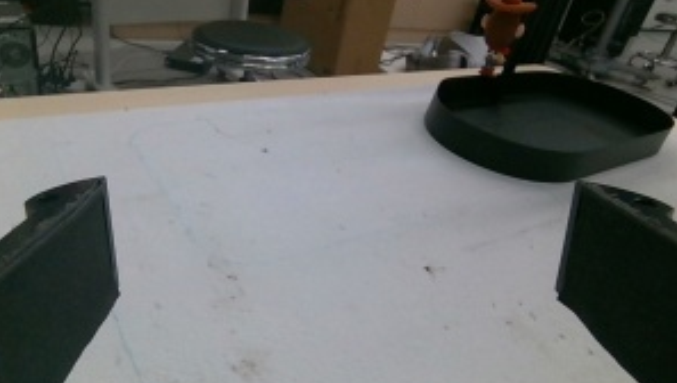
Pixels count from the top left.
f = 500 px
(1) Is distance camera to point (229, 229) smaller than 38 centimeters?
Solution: Yep.
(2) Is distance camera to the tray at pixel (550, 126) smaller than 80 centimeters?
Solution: Yep.
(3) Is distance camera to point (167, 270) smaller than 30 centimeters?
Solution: Yep.
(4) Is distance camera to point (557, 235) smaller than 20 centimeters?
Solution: Nope.
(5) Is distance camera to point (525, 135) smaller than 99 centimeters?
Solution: Yep.
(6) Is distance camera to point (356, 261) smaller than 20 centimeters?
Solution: Nope.
